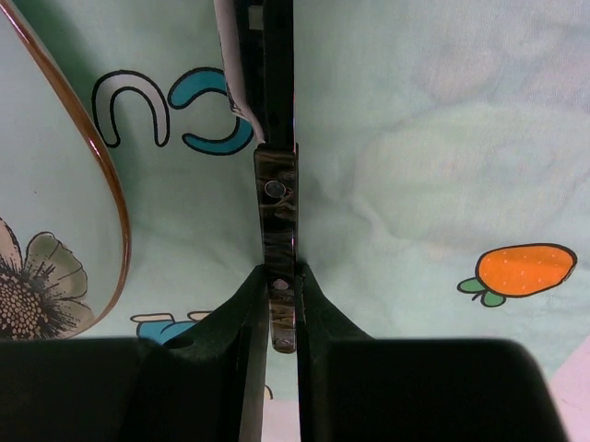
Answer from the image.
Is the flowered plate at (64, 229) at a distance of less than 19 centimeters from the tips of the gripper fingers? Write 1 for yes and 0 for no.
1
